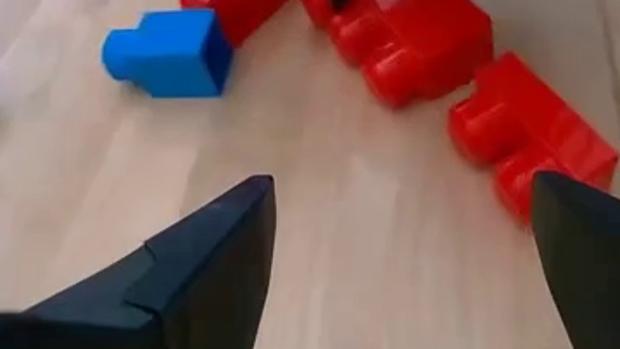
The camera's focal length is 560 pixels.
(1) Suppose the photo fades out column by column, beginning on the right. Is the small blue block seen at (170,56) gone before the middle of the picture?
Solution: no
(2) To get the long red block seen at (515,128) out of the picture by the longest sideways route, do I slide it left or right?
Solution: left
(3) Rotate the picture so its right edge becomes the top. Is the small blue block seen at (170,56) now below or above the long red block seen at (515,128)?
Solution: below
